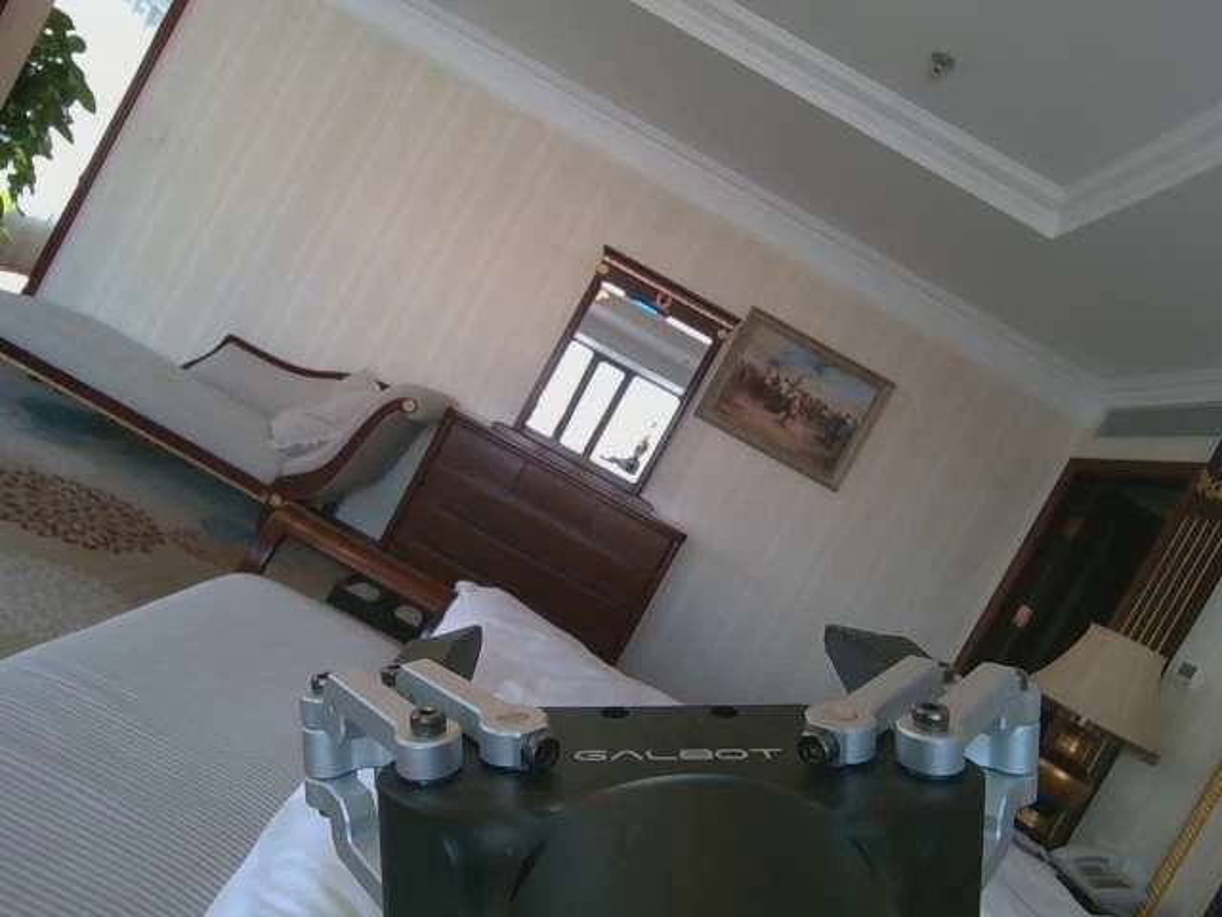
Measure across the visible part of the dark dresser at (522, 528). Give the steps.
Real size ≈ 113.6 cm
Edges: (416, 474), (652, 596)
Size in the image = sqrt((652 - 416)^2 + (596 - 474)^2) = 266 px
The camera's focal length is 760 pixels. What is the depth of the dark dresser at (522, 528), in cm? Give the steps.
Depth = focal length * real size / size in the image = 760 * 113.6 / 266 = 324.6 cm
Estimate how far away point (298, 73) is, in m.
3.589
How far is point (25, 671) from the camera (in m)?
0.975
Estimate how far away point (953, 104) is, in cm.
250.5
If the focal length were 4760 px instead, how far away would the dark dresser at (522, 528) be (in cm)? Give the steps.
Depth = focal length * real size / size in the image = 4760 * 113.6 / 266 = 2032.8 cm
